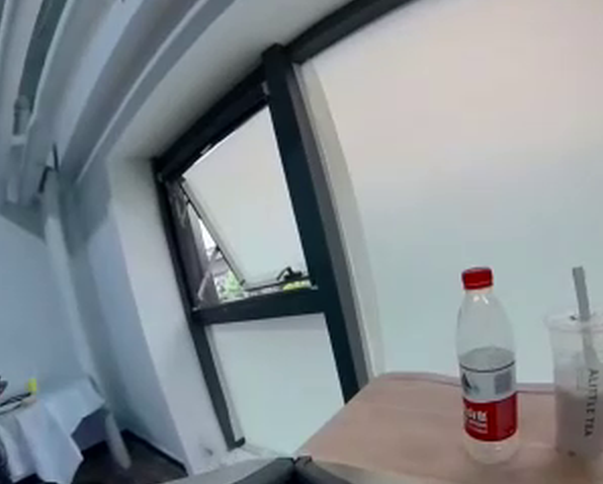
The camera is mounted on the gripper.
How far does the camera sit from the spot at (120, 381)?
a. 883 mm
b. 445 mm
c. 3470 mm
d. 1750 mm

d.

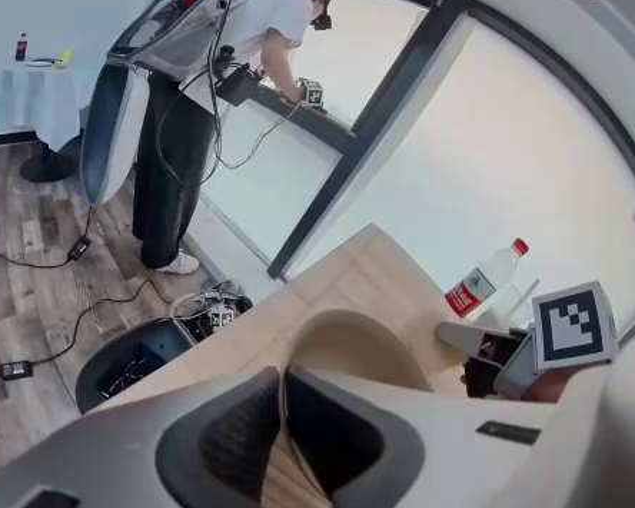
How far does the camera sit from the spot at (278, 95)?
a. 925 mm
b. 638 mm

a.

